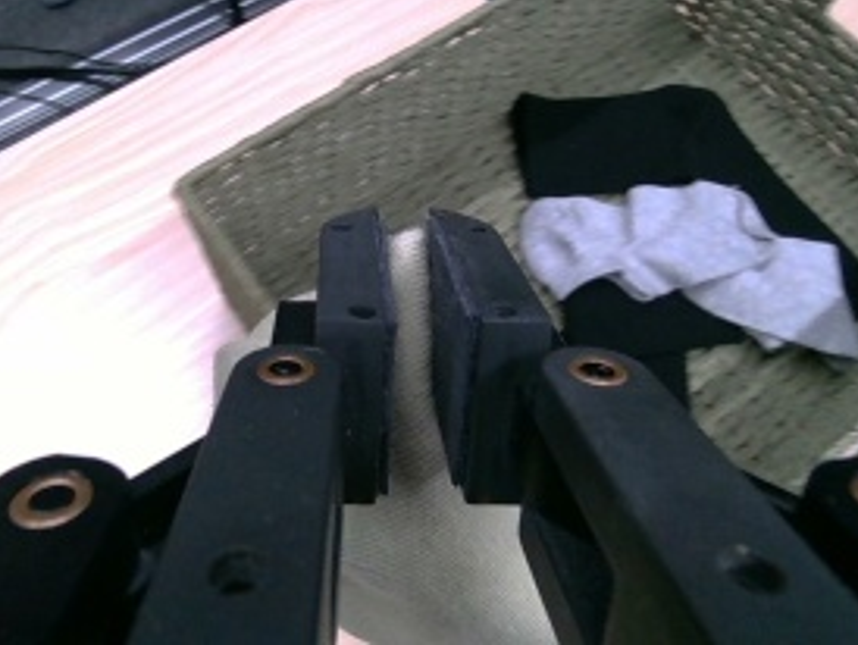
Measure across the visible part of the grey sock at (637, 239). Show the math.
Actual size ≈ 18.1 cm
Opposite edges: (525, 214), (843, 287)
Apparent size = √((843 − 525)² + (287 − 214)²) = 326 px
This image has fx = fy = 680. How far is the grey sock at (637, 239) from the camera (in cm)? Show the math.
Depth = focal length × actual size / apparent size = 680 × 18.1 / 326 = 37.8 cm
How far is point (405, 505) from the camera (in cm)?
9.7
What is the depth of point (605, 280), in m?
0.39
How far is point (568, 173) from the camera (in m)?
0.43
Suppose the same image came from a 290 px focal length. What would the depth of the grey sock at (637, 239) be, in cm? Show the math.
Depth = focal length × actual size / apparent size = 290 × 18.1 / 326 = 16.1 cm
